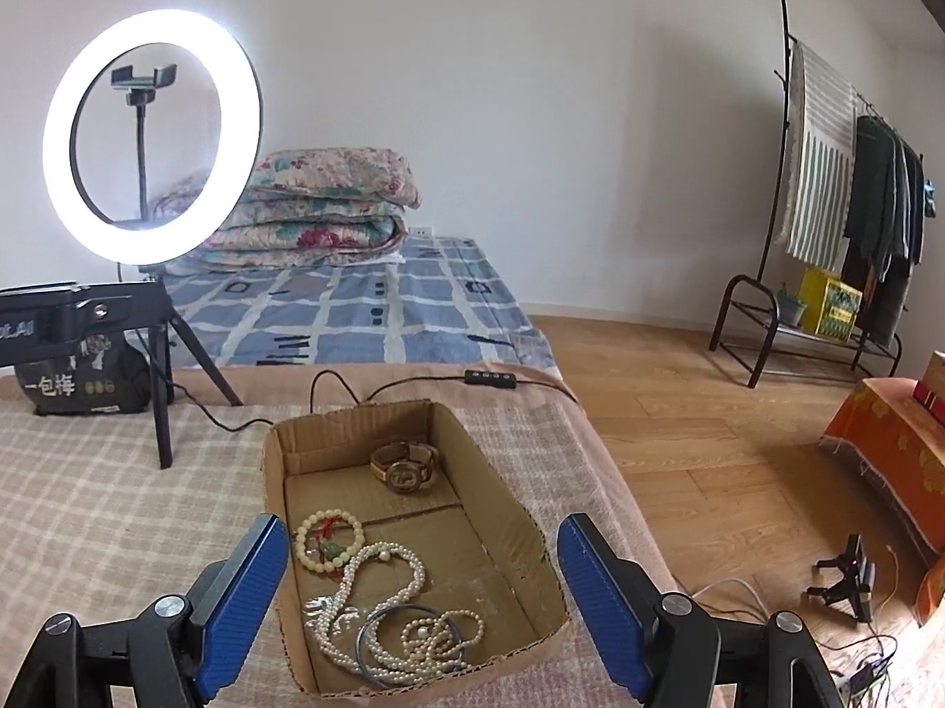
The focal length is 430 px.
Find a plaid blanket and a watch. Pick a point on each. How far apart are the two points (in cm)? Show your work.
Plaid blanket: pixel (82, 528), depth ≈ 31.0 cm
Watch: pixel (402, 465), depth ≈ 37.4 cm
Gap in the image plane ≈ 32.4 cm
Depth gap = 37.4 - 31.0 = 6.4 cm
Straight-line distance = √(gap in the image plane² + depth gap²) = √(32.4² + 6.4²) = 33.0 cm
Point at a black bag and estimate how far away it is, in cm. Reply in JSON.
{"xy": [105, 378], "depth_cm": 44.4}
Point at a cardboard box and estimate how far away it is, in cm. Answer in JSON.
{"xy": [479, 546], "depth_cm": 33.6}
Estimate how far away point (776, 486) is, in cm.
84.8
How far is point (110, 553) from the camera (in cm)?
29.3
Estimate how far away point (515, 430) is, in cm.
47.6
